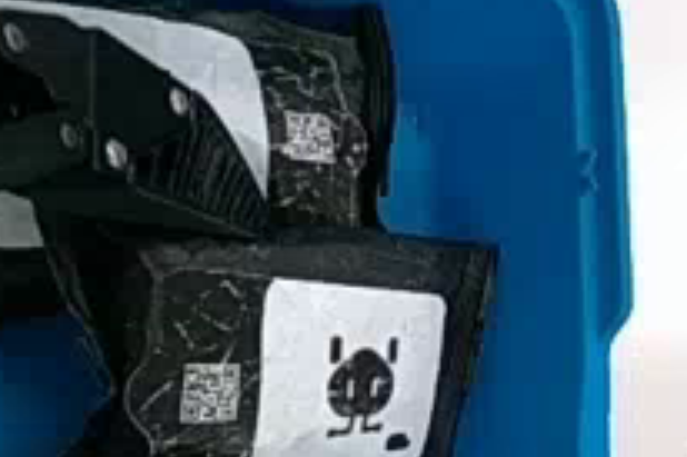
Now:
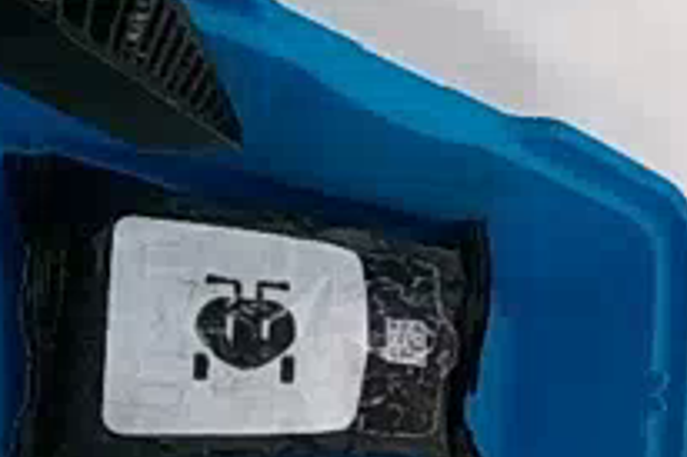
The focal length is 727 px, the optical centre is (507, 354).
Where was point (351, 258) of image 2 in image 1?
[236, 45]
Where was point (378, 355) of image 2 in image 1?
[281, 152]
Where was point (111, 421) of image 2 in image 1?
out of view
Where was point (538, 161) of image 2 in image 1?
out of view
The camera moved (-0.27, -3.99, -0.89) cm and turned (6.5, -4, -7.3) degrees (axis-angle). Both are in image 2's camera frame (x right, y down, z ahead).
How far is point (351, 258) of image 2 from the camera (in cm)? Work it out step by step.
Match in image 1: (236, 45)
Lens distortion: small
With the camera's turn undone = (236, 45) rotated by (-6.5, 4, 7.3) degrees = (336, 117)
Shift in y = 117 − 258 = -141 px
Pixels from centre = 117 − 354 = -237 px
Depth = (focal length × move down − pixels from centre × move ahead) ÷ shift = (727 × (-3.99) − (-237) × (-0.89)) ÷ (-141) = (-2900.73 − 210.93) ÷ (-141) = -3111.66 ÷ (-141) = 22.1 cm
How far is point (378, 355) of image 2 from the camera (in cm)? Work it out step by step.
Match in image 1: (281, 152)
Lens distortion: small
With the camera's turn undone = (281, 152) rotated by (-6.5, 4, 7.3) degrees = (362, 219)
Shift in y = 219 − 355 = -136 px
Pixels from centre = 219 − 354 = -135 px
Depth = (focal length × move down − pixels from centre × move ahead) ÷ shift = (727 × (-3.99) − (-135) × (-0.89)) ÷ (-136) = (-2900.73 − 120.15) ÷ (-136) = -3020.88 ÷ (-136) = 22.2 cm
